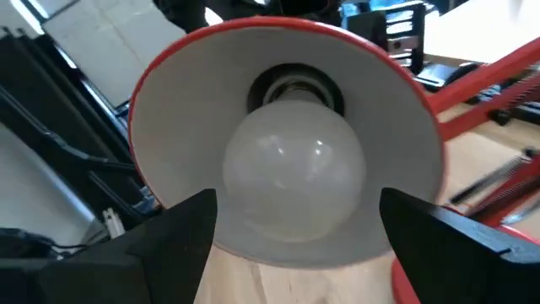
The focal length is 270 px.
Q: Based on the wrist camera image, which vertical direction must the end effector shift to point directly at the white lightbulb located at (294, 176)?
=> Up.
